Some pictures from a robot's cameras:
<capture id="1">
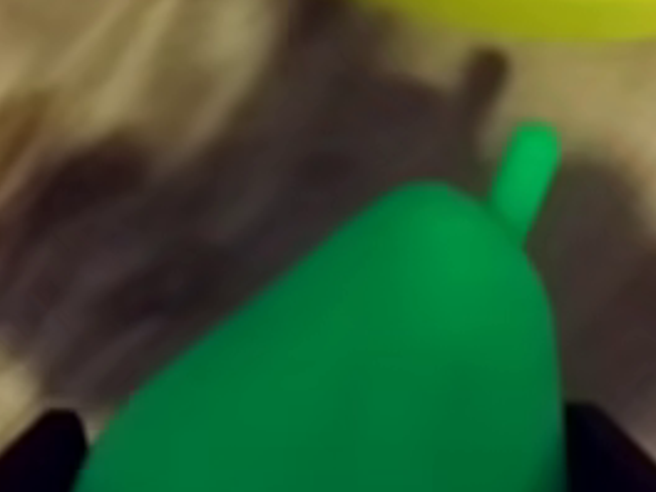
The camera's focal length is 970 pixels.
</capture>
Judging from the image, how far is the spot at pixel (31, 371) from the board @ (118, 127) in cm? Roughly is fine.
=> 5
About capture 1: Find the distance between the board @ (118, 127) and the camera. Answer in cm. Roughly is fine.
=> 17
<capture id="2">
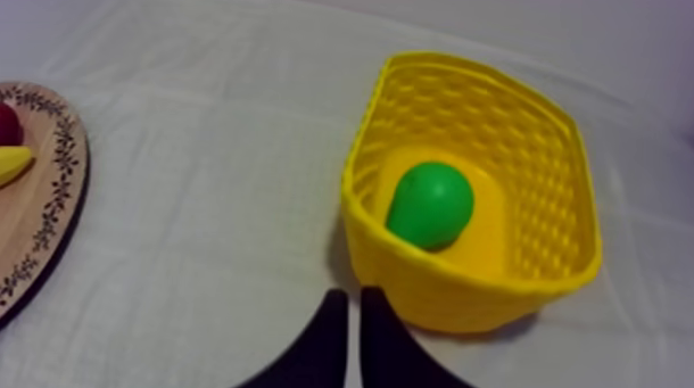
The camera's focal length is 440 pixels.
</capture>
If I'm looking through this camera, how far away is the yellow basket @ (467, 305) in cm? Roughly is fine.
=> 26
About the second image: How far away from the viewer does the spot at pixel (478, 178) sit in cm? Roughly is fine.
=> 42
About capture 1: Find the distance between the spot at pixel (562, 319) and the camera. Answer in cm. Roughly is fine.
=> 17
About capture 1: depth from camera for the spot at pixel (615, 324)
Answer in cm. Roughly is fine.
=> 17
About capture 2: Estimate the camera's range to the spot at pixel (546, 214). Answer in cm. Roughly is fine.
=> 35
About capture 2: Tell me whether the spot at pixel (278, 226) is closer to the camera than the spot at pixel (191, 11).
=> Yes.
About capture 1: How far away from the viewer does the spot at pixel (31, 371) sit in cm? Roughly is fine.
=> 18
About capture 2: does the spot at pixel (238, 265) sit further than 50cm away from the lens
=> No.
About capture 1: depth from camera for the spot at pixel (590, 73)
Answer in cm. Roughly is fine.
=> 16
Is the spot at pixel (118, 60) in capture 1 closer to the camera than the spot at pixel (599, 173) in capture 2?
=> Yes.
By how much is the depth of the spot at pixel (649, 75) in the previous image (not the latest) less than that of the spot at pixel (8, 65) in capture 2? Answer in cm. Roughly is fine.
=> 23
